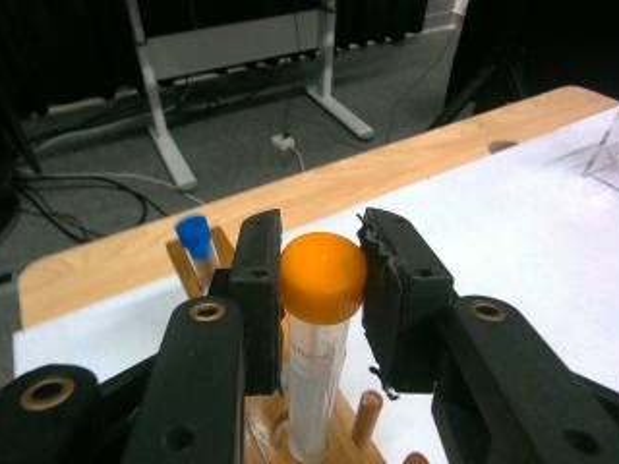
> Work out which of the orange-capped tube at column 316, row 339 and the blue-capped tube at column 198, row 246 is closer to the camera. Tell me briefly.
The orange-capped tube is the nearer one.
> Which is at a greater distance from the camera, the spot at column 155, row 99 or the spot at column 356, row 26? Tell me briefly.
That would be the spot at column 356, row 26.
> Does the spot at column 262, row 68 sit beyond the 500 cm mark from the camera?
no
